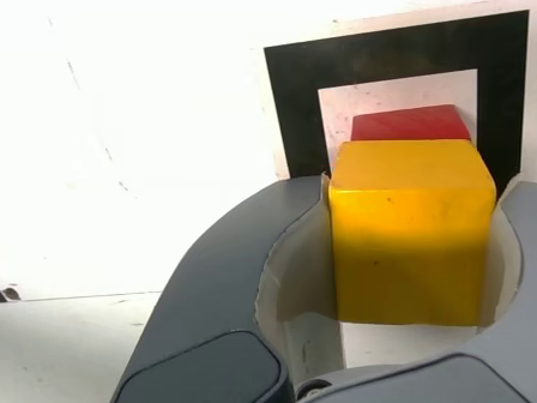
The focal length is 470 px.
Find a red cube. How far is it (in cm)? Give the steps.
Pixel: (409, 124)
Edge pixels: (353, 122), (463, 122)
Span in the image = 463 - 353 = 110 px
Real span ≈ 4.2 cm
Distance = focal length × real span / span in the image = 470 × 4.2 / 110 = 17.9 cm
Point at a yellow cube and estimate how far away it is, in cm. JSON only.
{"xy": [409, 232], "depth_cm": 11.0}
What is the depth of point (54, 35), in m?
0.18
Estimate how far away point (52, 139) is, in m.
0.20
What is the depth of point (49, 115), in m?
0.20
